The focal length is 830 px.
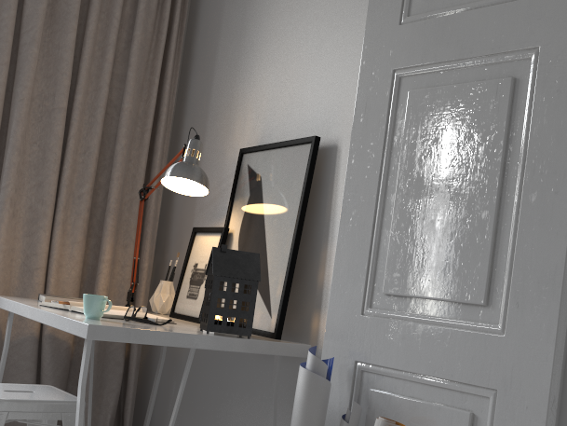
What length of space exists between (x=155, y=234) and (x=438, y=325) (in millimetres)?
1836

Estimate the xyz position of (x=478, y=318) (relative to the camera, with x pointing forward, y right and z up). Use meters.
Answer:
(1.72, 0.41, -0.22)

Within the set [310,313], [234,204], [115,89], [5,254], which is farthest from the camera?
[115,89]

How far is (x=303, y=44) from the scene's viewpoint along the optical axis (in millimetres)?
2744

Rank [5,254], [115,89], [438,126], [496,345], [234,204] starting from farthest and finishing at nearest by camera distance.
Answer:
1. [115,89]
2. [5,254]
3. [234,204]
4. [438,126]
5. [496,345]

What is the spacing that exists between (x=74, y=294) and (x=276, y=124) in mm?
1081

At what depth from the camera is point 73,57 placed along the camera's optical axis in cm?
328

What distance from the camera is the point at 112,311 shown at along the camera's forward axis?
2.50 m

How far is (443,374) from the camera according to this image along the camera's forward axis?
1.76 m

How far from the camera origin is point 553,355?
1556 millimetres

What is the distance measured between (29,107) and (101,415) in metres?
1.20

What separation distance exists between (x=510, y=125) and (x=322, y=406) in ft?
2.52

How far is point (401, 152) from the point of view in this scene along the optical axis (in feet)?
6.46

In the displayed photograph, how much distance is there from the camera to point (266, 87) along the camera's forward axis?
292 cm

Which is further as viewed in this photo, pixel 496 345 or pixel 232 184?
pixel 232 184

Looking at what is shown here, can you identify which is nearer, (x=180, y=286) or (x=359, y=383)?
(x=359, y=383)

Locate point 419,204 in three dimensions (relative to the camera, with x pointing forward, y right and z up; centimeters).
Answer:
(190, 31, 2)

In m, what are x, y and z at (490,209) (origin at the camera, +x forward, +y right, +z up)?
(1.74, 0.44, 0.01)

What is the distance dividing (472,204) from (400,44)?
0.49 m

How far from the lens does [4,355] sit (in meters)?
2.85

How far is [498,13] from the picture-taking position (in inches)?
71.4

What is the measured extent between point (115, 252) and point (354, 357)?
5.28 ft

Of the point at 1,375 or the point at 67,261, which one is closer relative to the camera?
the point at 1,375
